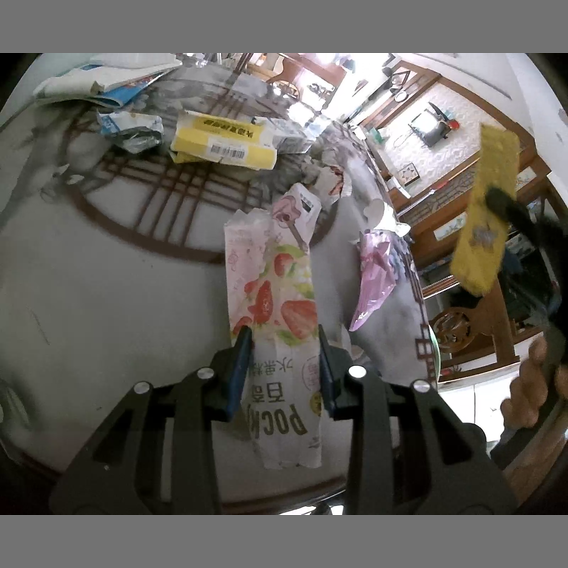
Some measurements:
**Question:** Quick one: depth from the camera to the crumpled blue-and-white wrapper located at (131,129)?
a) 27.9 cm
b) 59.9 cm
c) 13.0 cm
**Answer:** c

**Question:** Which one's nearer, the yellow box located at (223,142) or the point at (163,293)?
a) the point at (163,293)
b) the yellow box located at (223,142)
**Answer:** a

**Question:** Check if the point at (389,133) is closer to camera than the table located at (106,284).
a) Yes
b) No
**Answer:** b

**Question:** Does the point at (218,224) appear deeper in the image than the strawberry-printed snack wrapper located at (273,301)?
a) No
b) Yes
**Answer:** b

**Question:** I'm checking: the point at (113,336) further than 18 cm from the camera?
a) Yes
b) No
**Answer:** b

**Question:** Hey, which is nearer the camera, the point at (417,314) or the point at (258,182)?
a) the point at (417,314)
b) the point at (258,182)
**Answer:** b

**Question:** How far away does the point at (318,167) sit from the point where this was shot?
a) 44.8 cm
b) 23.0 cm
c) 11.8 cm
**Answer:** b

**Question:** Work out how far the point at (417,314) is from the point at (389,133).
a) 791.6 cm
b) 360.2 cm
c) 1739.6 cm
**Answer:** b

